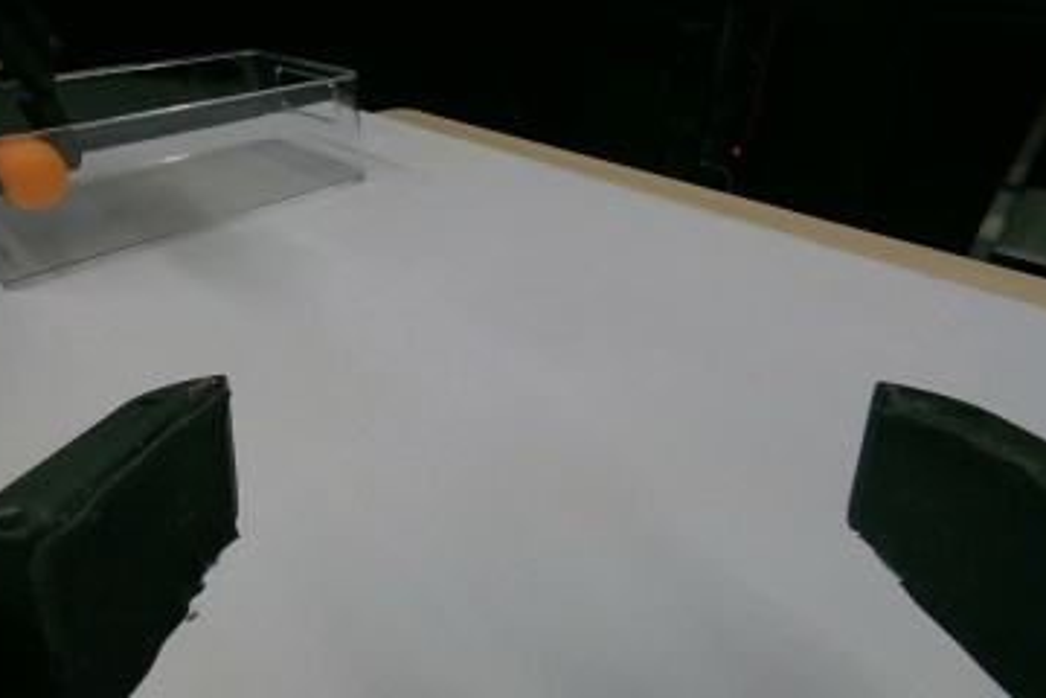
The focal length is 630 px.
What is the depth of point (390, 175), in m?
0.506
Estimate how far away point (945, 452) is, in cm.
7.4
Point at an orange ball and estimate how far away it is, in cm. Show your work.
Position in the image: (27, 167)
Edge pixels: (27, 138), (27, 207)
Size in the image = 207 - 138 = 69 px
True size ≈ 3.7 cm
Distance from the camera = focal length * true size / size in the image = 630 * 3.7 / 69 = 33.8 cm
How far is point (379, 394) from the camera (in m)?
0.272
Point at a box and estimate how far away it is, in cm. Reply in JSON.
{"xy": [207, 138], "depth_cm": 39.5}
